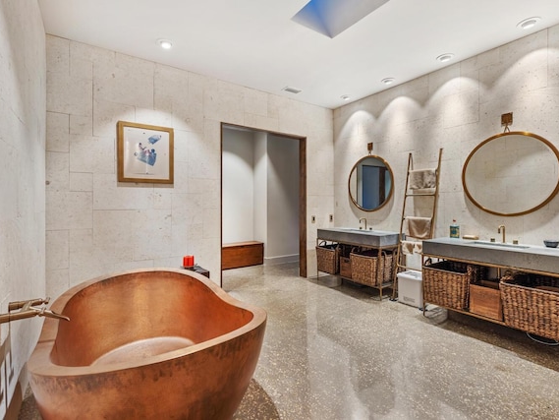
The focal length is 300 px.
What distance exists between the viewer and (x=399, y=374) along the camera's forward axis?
212 cm

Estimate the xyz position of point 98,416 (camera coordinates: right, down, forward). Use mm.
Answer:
(-577, 660, 964)

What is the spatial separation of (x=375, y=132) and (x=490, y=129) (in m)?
1.53

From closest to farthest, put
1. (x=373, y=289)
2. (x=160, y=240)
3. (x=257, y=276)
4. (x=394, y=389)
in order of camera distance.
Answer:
1. (x=394, y=389)
2. (x=160, y=240)
3. (x=373, y=289)
4. (x=257, y=276)

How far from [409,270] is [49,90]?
4.49 metres

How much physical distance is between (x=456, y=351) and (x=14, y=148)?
3.40 meters

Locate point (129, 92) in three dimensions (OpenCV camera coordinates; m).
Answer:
(-1.67, -1.30, 3.35)

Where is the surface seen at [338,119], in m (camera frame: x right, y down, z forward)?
(1.01, -1.54, 5.00)

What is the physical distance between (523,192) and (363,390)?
8.11 ft

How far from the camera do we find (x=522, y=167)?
9.40 ft

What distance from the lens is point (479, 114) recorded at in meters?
3.17

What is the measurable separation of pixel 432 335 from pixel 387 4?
9.64ft

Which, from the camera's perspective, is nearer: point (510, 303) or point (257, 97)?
point (510, 303)

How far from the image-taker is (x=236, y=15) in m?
2.59

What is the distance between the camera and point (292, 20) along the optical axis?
8.75 feet

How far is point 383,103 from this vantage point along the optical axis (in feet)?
13.9

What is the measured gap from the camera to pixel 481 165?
3157 millimetres

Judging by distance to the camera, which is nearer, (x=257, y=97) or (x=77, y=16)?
(x=77, y=16)

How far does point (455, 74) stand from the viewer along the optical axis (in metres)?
3.39

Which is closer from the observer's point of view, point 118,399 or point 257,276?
point 118,399

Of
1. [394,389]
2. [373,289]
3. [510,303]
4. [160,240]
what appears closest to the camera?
[394,389]

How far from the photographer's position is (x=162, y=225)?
3536 mm

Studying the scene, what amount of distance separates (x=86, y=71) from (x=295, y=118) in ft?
8.97
